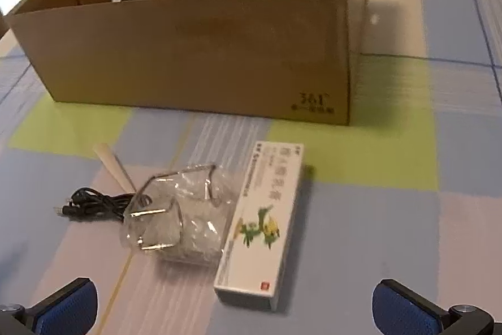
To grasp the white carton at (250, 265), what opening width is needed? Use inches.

Maybe 1.5 inches.

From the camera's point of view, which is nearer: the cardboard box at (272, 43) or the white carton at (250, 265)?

The closer one is the white carton.

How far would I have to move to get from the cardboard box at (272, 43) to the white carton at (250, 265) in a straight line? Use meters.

Around 0.162 meters.

